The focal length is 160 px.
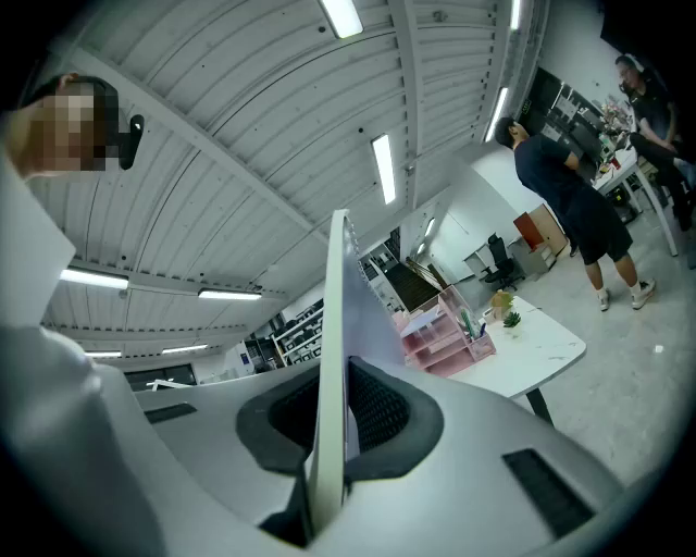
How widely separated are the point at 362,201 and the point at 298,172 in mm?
1400

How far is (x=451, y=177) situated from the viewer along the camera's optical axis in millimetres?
3165

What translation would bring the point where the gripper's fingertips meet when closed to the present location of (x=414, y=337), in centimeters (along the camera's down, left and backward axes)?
(23.4, -32.8, -59.6)

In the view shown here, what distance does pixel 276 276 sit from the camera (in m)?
3.421

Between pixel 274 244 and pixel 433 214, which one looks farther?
pixel 433 214

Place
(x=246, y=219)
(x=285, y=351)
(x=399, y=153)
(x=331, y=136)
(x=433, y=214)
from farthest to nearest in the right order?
(x=433, y=214), (x=285, y=351), (x=399, y=153), (x=246, y=219), (x=331, y=136)

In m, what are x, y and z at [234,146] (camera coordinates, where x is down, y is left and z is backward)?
(-1.183, 1.014, -1.088)

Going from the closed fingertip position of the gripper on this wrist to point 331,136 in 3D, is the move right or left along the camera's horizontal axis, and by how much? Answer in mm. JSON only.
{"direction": "left", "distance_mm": 154}

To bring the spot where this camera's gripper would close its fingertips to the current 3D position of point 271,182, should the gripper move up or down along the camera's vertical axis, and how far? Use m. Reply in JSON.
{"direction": "up", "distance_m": 1.122}

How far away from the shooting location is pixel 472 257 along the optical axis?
379.5cm

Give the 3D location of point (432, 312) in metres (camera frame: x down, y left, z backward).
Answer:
(0.168, -0.395, -0.690)

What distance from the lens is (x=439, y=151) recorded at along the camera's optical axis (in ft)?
8.090

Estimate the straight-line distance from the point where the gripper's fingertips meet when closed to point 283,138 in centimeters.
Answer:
193.0

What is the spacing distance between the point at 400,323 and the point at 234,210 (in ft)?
6.816

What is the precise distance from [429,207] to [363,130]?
11.499 ft

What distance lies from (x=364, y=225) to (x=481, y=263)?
129.05 inches

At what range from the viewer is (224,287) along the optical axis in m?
2.674

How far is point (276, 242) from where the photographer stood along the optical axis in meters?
2.536

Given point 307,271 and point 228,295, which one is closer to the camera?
point 228,295

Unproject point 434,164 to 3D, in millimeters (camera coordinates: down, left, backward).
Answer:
(-2296, -1829, -2764)

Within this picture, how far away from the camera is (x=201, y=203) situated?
1331 mm

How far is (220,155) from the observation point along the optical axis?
3.210 ft

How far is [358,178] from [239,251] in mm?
2115

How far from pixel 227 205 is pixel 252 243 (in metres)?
0.779

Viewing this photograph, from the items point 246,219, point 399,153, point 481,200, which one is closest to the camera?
point 246,219

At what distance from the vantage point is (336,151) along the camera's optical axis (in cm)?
170.7

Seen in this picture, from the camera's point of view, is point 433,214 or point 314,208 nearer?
point 314,208
